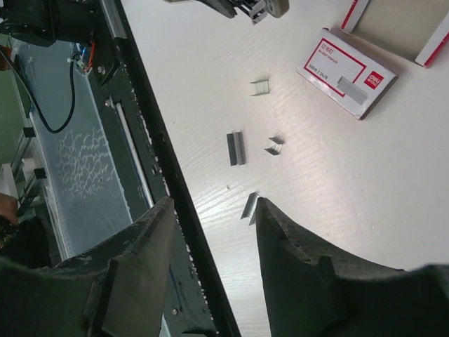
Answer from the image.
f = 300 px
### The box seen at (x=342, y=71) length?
6.6 cm

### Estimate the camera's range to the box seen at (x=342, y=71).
22.7 cm

